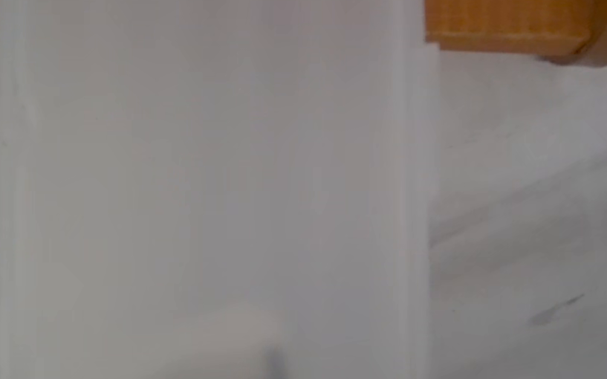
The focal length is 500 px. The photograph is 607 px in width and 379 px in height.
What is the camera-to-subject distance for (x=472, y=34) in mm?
150

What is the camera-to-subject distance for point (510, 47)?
156 mm

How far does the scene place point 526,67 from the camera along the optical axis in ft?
0.575

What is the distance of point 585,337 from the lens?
0.155m

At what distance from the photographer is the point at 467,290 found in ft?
0.506

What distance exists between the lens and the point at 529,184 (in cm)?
16.5

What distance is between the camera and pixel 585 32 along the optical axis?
152 mm

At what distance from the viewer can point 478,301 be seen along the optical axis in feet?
0.505
